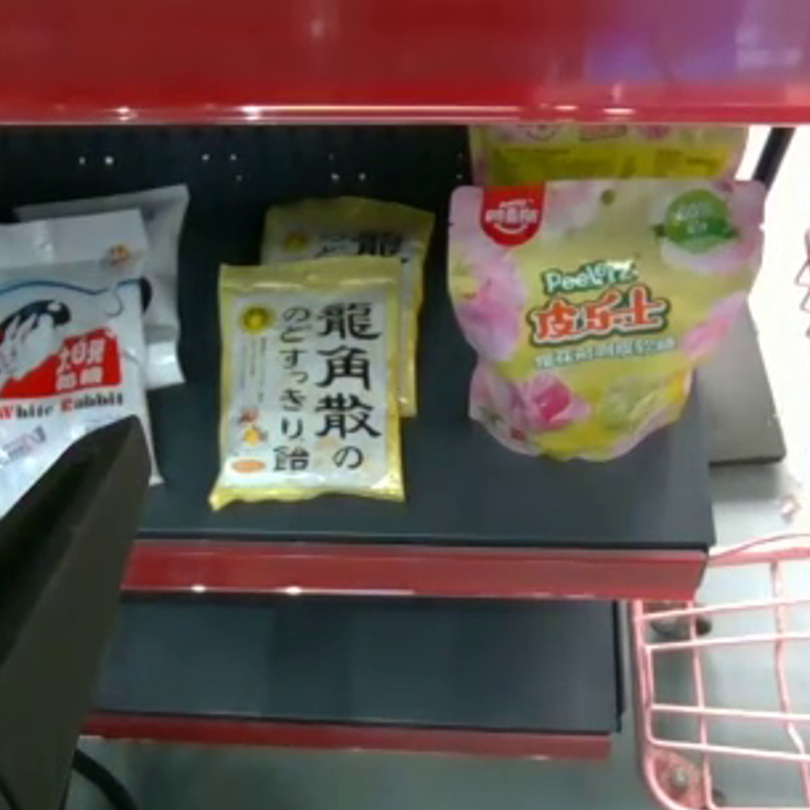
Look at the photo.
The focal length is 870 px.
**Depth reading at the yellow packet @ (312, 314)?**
About 62.0 cm.

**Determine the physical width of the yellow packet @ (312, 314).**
Around 12.2 cm across.

